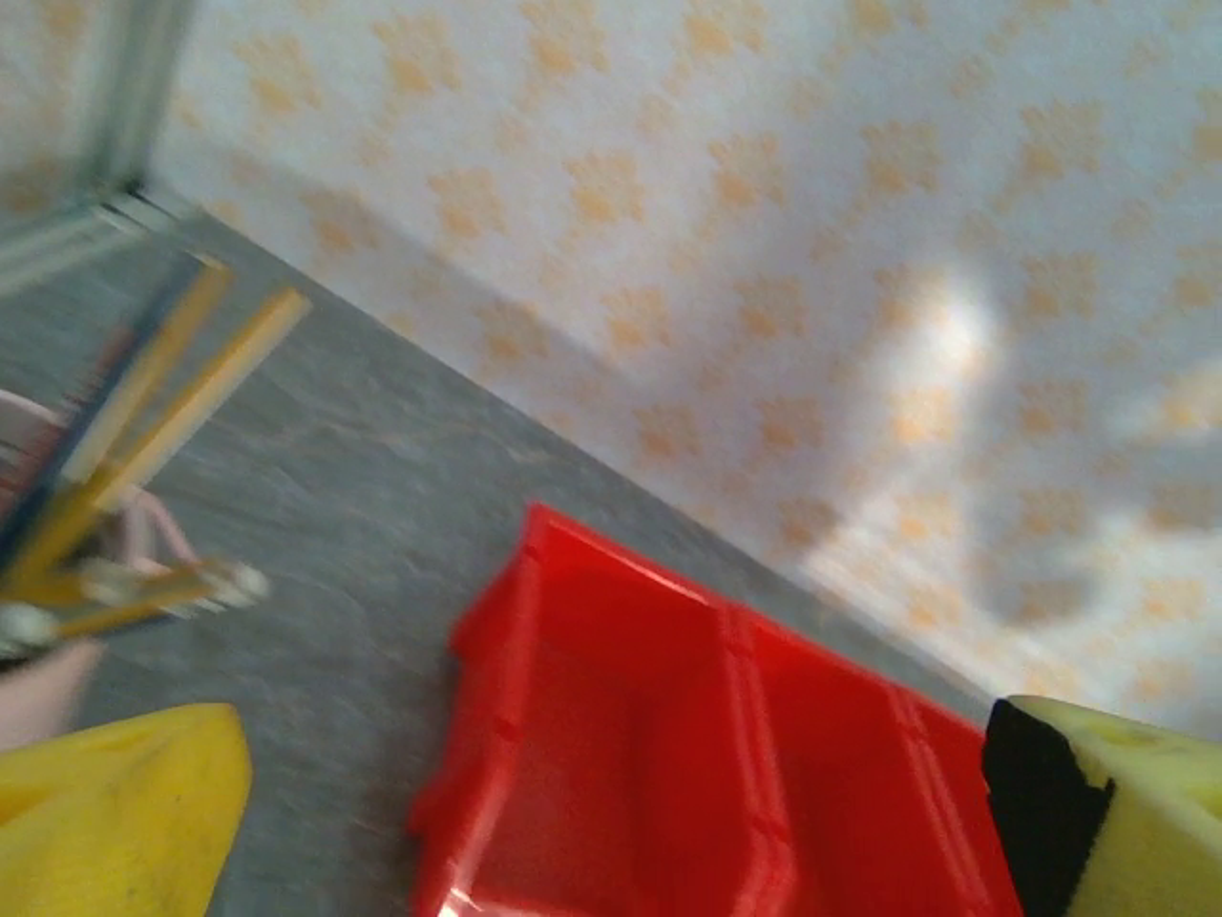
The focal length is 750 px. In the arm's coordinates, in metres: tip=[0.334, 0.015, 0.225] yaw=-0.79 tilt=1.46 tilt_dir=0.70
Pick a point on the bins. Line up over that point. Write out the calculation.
Bins: at (631, 767)
Going straight down, the gripper lands: below the picture
Offset right in the picture ≈ 0.153 m
Offset up in the picture ≈ 0.169 m
Picture right, in the arm's axes = (cos(yaw), sin(yaw)) = (cos(-0.79), sin(-0.79)) = (0.704, -0.710)
Picture up, in the arm's axes = (-sin(yaw), cos(yaw)) = (0.710, 0.704)
Move = offset right * picture right + offset up * picture up = 0.153 * (0.704, -0.710) + 0.169 * (0.710, 0.704) = (0.228, 0.010) m
New position = tip + move = (0.334, 0.015) + (0.228, 0.010) = (0.562, 0.025) m
Distance to move = sqrt(0.228^2 + 0.010^2) = 0.228 m
Already lined up (within 0.02 m)? 0.228 >= 0.02, so no
